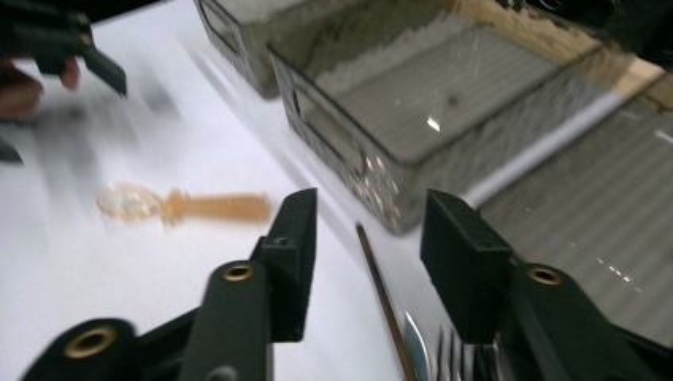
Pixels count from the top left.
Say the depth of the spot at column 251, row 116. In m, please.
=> roughly 0.321 m
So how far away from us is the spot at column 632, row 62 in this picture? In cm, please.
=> roughly 28.8 cm
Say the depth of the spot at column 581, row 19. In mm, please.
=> roughly 313 mm
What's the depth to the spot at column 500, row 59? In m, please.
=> roughly 0.336 m
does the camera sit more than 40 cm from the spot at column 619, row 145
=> nope
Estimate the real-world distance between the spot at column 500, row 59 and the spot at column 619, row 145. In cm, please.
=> roughly 13.3 cm
